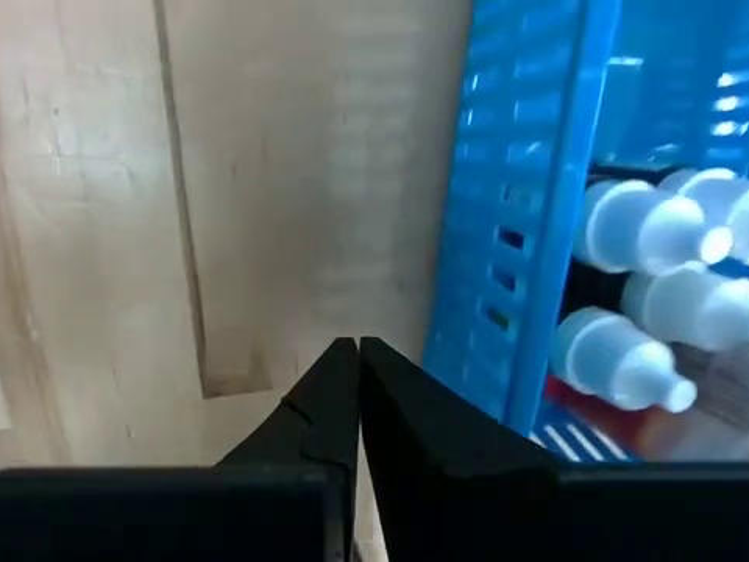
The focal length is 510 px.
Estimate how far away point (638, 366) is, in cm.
9.7
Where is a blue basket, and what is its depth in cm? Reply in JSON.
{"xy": [706, 63], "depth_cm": 12.5}
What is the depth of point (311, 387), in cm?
8.1
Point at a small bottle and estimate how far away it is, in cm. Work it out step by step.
Location: (609, 361)
Endpoints: (610, 402), (639, 331)
Span in pixels = sqrt((639 - 610)^2 + (402 - 331)^2) = 77 px
Real span ≈ 1.5 cm
Distance from the camera = focal length * real span / span in pixels = 510 * 1.5 / 77 = 9.9 cm
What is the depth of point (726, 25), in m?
0.125
